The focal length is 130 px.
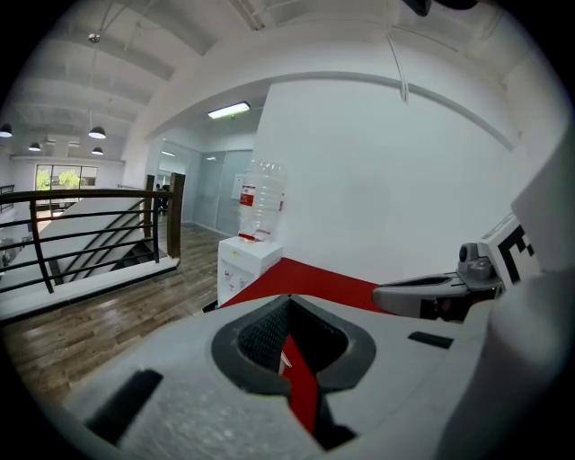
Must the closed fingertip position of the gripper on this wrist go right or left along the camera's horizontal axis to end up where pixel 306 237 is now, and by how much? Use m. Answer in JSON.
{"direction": "right", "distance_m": 0.114}

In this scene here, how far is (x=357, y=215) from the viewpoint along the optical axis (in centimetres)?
73.7

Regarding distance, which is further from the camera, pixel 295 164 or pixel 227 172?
pixel 227 172

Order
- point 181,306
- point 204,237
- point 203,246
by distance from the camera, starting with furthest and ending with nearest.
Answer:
1. point 204,237
2. point 203,246
3. point 181,306

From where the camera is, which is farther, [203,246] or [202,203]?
[202,203]

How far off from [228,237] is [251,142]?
2.668m

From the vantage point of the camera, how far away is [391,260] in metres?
0.685

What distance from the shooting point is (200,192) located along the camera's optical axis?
3962 mm

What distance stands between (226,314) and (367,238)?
829 millimetres

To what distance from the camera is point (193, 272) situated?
5.506 feet

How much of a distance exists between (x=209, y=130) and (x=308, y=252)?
5.082 meters

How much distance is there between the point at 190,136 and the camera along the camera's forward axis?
3.191 metres

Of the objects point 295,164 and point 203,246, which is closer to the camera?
point 295,164

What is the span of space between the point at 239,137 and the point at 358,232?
4.041 meters

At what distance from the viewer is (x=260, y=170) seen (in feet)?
2.144

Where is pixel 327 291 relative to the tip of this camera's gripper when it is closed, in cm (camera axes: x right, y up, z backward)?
(18.3, -25.0, -49.0)

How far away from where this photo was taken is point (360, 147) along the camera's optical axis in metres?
0.689

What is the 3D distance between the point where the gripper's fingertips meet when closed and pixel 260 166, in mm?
671

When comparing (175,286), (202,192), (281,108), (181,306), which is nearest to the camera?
(281,108)

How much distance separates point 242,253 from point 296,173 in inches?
23.14

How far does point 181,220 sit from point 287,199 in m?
4.742

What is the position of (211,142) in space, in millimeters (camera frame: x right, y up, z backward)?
(-2461, 2794, -3623)

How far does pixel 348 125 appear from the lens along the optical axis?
696 mm

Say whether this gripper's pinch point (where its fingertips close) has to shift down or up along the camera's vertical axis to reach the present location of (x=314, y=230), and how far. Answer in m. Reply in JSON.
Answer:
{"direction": "up", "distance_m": 0.040}

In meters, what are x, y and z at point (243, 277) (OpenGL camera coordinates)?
(-0.241, -0.265, -0.689)

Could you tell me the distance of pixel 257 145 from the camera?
0.919 meters

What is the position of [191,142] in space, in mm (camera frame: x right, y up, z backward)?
(-3017, 2718, -3321)
